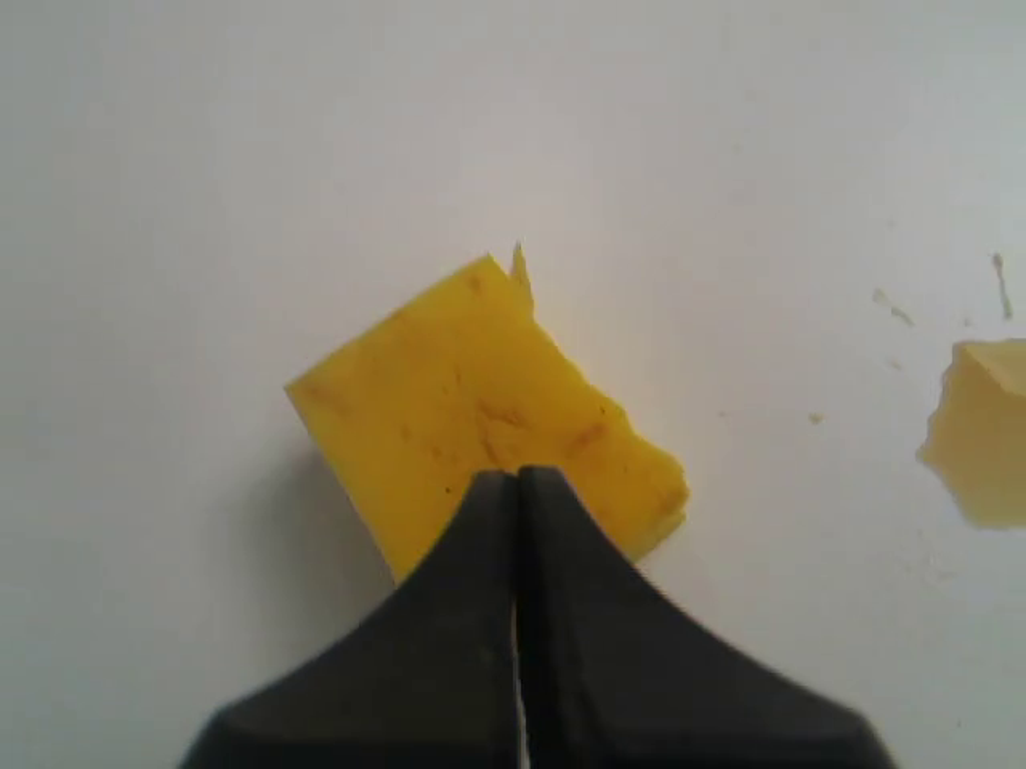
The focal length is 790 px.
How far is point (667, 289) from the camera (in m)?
0.354
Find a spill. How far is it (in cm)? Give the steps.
Position in the image: (983, 433)
Edge pixels: (971, 340), (971, 523)
Apparent span = 523 − 340 = 183 px
Real span ≈ 7.4 cm
Depth = focal length × real span / apparent span = 790 × 7.4 / 183 = 31.9 cm
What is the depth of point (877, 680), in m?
0.287
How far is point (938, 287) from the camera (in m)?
0.333
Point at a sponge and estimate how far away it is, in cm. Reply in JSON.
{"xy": [465, 401], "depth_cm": 28.4}
